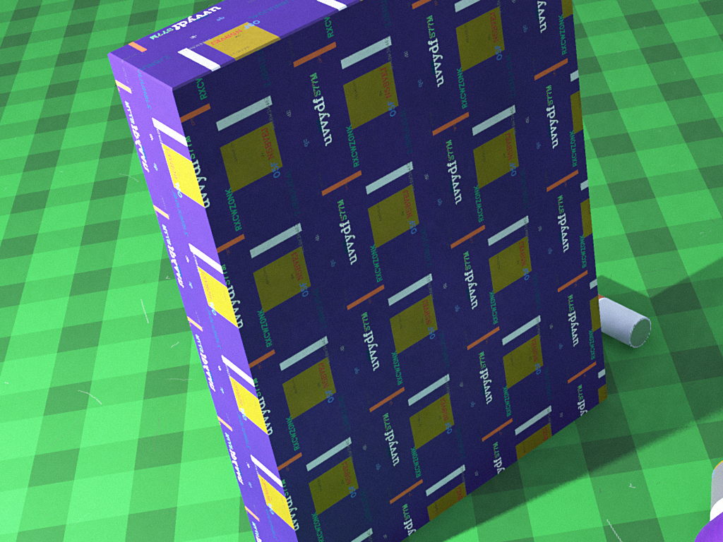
Prompt: Which one is more in the foreground, the surface at (262, 413) or the surface at (92, 504)?
Response: Closer: the surface at (262, 413)

Prompt: Is the surface at (486, 439) less than 130 cm from the camera? True or false?
Response: true

Prompt: Of the two, the surface at (384, 334) and the surface at (704, 272), which one is farther back?
Response: Farther: the surface at (704, 272)

